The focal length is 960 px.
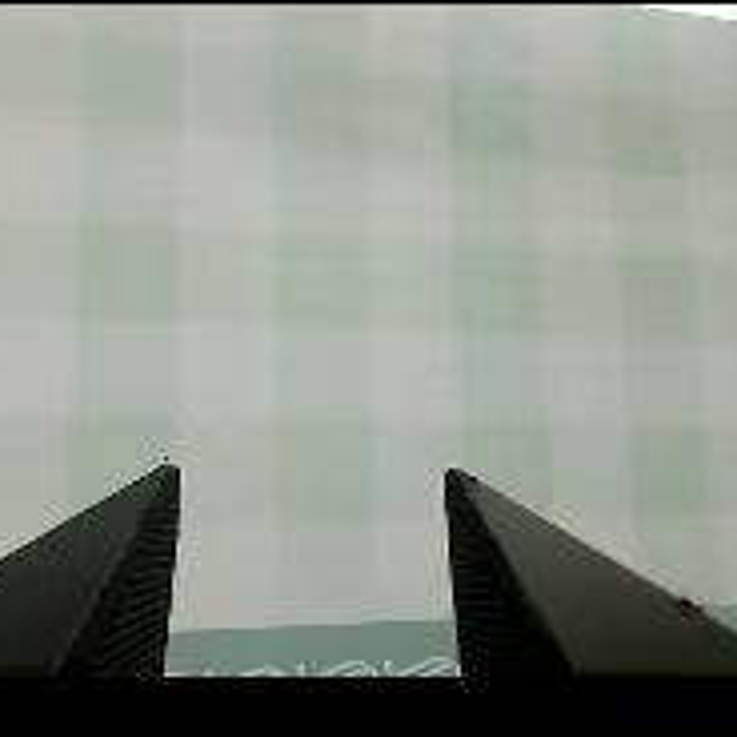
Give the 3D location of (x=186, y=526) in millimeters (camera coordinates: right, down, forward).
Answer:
(-68, 59, 357)

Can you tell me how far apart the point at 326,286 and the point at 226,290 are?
4.1 cm

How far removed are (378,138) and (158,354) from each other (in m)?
0.133

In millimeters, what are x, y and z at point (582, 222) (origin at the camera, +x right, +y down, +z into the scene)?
(95, -65, 432)

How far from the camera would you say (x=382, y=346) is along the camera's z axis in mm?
394

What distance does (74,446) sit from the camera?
35.0 centimetres

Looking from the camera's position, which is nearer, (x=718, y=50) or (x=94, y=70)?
(x=94, y=70)

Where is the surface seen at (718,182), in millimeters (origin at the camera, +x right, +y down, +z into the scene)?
(164, -88, 458)

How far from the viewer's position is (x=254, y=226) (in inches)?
15.18

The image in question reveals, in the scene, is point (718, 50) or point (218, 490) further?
point (718, 50)

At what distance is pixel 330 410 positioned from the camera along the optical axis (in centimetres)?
38.2

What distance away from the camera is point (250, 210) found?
38.6 centimetres

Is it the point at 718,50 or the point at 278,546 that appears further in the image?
the point at 718,50

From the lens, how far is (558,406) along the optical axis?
413 millimetres

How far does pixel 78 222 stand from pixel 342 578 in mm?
171

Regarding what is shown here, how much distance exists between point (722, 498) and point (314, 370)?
19.2cm

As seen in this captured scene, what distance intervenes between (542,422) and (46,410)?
0.659ft

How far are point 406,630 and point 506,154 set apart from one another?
208mm

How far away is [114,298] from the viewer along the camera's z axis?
0.364 meters

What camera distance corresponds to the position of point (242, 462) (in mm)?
368

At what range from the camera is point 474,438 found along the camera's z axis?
1.308 feet
